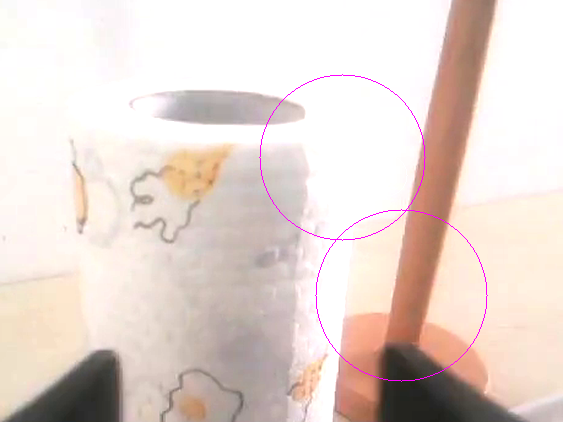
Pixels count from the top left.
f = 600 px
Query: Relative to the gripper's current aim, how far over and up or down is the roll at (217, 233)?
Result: 0.9 centimetres to the left, 2.7 centimetres up
